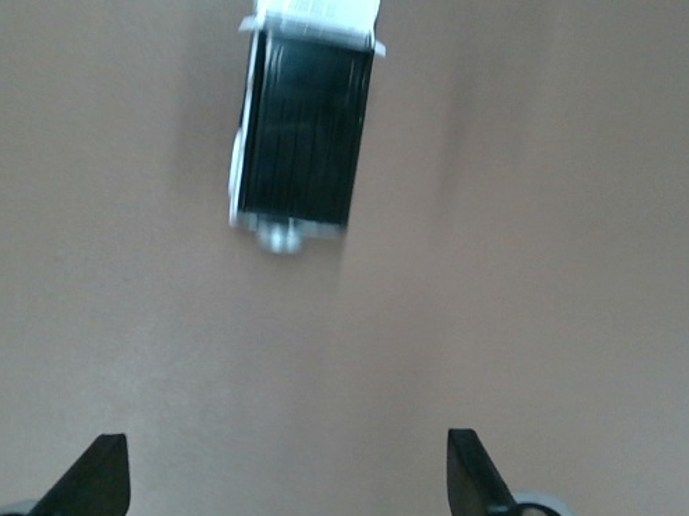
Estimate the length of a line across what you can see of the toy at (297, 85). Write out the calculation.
Real size ≈ 4.8 cm
Endpoints: (247, 82), (369, 91)
Apparent size = √((369 − 247)² + (91 − 82)²) = 122 px
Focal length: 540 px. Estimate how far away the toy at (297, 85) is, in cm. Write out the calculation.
Depth = focal length × real size ÷ apparent size = 540 × 4.8 ÷ 122 = 21.2 cm
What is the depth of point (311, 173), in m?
0.218
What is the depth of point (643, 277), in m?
0.281
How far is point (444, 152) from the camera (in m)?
0.256
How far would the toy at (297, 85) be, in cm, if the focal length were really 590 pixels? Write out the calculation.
Depth = focal length × real size ÷ apparent size = 590 × 4.8 ÷ 122 = 23.2 cm
